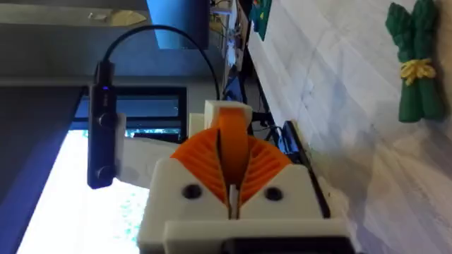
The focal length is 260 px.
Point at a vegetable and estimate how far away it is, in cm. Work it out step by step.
Pixel: (416, 64)
Edges: (411, 14), (418, 120)
Span in the image = √((418 - 411)² + (120 - 14)²) = 106 px
Physical span ≈ 8.4 cm
Distance = focal length × physical span / span in the image = 260 × 8.4 / 106 = 20.6 cm
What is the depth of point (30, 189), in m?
2.450
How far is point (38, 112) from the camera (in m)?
3.016
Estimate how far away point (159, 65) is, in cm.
365.5
